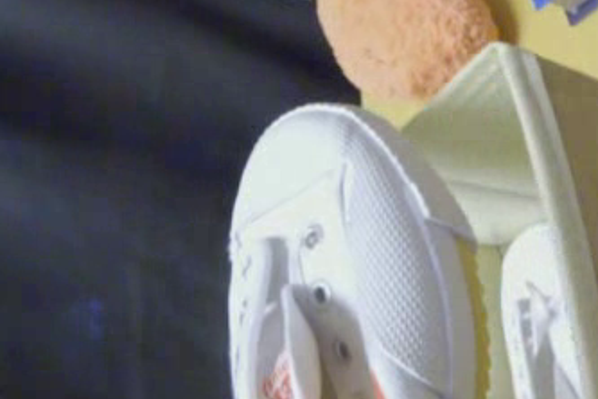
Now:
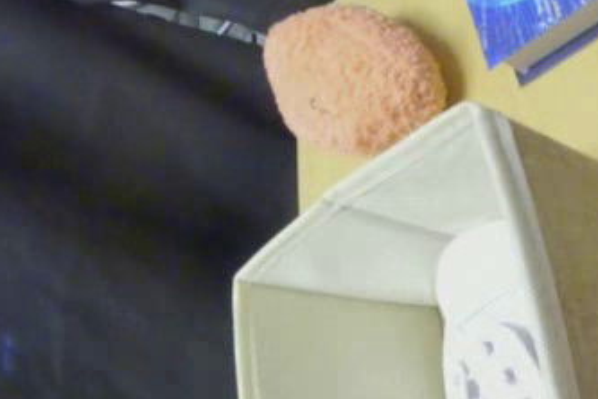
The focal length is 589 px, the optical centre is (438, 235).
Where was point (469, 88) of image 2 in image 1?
[521, 30]
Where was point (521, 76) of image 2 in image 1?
[571, 15]
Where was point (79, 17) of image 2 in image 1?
out of view
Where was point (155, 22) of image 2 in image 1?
out of view
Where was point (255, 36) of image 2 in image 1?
out of view
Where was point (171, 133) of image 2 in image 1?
[239, 95]
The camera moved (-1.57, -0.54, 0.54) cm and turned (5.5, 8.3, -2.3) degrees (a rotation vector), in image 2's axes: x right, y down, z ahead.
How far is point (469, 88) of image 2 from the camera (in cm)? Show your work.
Same point in image 1: (521, 30)
Lens distortion: too large to triangulate
Estimated depth: about 45.4 cm
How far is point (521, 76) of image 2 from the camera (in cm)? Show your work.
Same point in image 1: (571, 15)
Lens distortion: too large to triangulate
Estimated depth: about 41.5 cm
